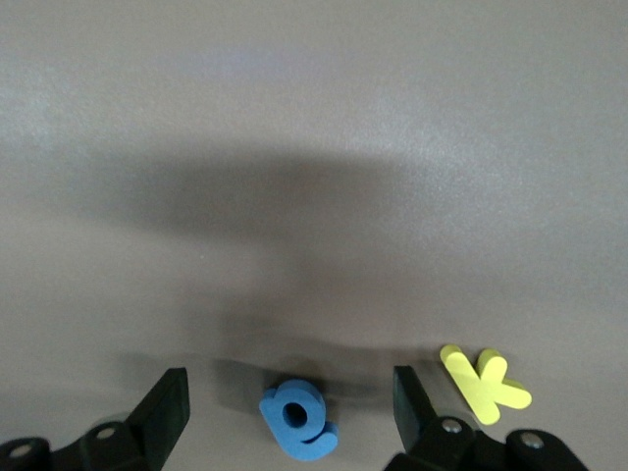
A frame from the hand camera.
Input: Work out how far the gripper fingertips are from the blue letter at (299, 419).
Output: 0.7 inches
